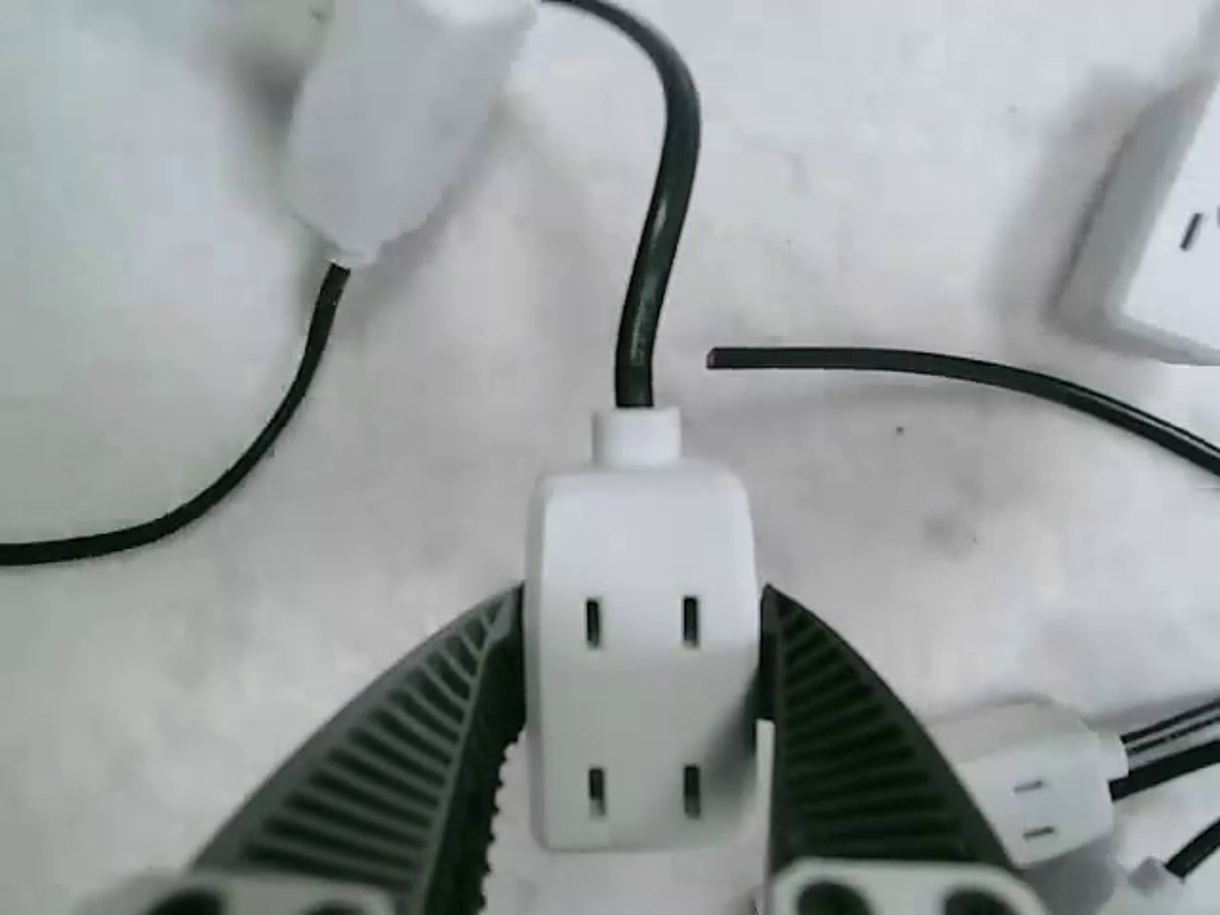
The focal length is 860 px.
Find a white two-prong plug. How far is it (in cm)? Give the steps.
Position in the image: (641, 580)
Opposite edges: (641, 410), (641, 847)
Apparent span = 847 - 410 = 437 px
Physical span ~ 5.8 cm
Depth = focal length * physical span / apparent span = 860 * 5.8 / 437 = 11.4 cm
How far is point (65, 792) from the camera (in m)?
0.213
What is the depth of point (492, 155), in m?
0.173
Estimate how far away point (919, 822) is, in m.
0.083
